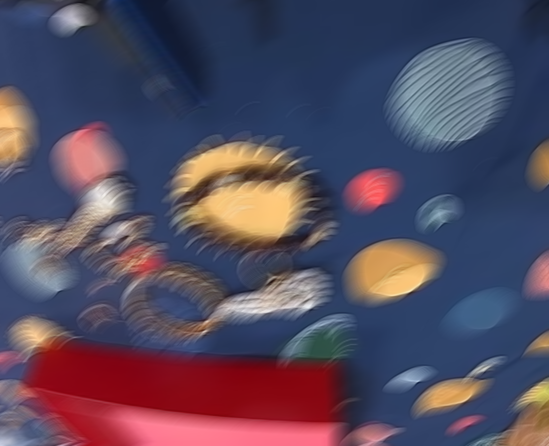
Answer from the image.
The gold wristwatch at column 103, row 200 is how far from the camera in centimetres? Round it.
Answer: 21 cm
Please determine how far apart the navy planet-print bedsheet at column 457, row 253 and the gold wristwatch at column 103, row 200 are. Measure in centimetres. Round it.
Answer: 19 cm
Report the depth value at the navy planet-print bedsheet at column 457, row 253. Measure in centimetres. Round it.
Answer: 21 cm
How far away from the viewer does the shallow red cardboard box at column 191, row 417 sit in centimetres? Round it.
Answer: 26 cm
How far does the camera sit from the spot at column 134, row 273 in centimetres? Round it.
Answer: 25 cm
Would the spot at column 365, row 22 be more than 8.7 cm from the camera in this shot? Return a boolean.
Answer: True
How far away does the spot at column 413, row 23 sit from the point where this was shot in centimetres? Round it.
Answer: 15 cm
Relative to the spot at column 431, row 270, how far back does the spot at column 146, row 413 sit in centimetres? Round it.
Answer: 4 cm
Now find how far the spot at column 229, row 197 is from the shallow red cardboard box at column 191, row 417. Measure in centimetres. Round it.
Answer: 15 cm
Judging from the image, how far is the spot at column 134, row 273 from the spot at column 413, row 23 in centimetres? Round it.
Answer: 20 cm
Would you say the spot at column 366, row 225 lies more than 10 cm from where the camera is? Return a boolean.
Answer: True
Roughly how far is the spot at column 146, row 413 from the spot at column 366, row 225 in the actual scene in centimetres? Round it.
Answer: 19 cm
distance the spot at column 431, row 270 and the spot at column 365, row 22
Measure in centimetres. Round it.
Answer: 14 cm
